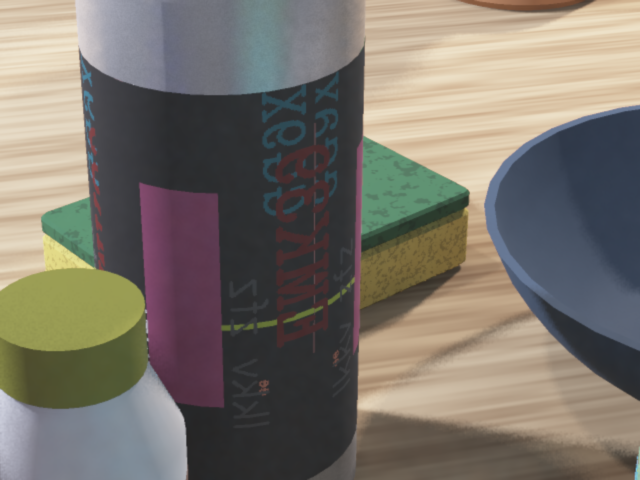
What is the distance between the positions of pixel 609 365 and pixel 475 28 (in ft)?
1.012

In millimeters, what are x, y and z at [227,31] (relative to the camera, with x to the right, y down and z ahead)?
(-19, -43, 327)

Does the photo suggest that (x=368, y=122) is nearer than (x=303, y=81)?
No

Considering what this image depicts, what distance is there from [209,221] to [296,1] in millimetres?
53

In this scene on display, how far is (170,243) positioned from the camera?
354 mm

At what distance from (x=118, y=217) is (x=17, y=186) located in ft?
0.683

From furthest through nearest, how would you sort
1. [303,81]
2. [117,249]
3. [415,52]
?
[415,52]
[117,249]
[303,81]

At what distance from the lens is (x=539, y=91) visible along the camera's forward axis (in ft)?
2.070

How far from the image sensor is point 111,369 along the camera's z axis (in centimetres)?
29.9

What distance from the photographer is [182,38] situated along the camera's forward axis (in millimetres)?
329

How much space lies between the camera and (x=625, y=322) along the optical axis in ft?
1.559

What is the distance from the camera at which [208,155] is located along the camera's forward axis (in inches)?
13.43

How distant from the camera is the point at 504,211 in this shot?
1.512 feet

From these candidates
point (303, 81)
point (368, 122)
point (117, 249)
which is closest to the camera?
point (303, 81)

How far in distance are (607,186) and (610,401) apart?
84mm

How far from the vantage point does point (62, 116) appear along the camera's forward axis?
1.996 feet

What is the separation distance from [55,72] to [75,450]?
1.196ft

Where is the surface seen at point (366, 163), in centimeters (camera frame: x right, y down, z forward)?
(1.5, -2.5, 51.5)

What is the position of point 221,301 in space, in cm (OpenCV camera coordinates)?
(-2.2, 1.4, 35.9)

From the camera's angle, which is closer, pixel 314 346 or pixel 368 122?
pixel 314 346

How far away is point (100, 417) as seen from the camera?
302mm

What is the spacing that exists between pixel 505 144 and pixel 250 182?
25.9 centimetres
